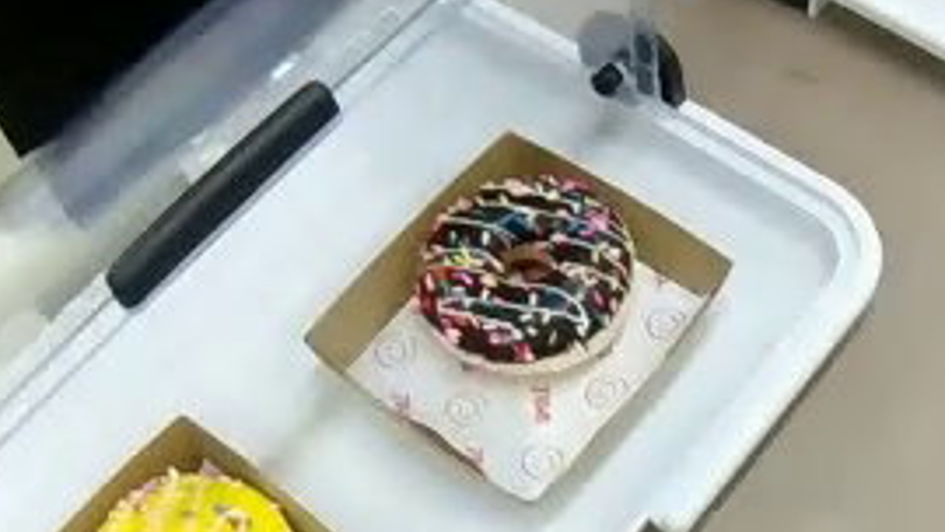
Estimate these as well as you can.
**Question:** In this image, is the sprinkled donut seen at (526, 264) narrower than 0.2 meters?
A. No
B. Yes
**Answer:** B

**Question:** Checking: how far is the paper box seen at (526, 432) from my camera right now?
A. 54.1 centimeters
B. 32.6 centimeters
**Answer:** A

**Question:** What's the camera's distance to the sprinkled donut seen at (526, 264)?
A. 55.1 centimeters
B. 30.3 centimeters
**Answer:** A

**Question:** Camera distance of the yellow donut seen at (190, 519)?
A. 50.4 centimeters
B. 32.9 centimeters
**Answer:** A

